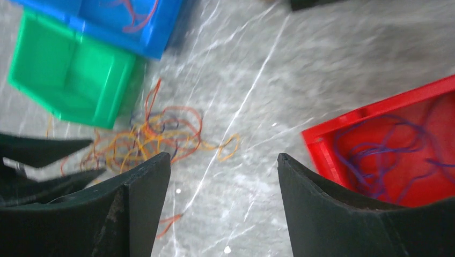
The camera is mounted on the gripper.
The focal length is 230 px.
<question>For the next grasp on the blue plastic bin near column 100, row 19, shift left or shift right?</question>
<answer>Left.</answer>
<question>Does the TCP fall short of the blue plastic bin after 20 cm along its heading?</question>
<answer>Yep.</answer>
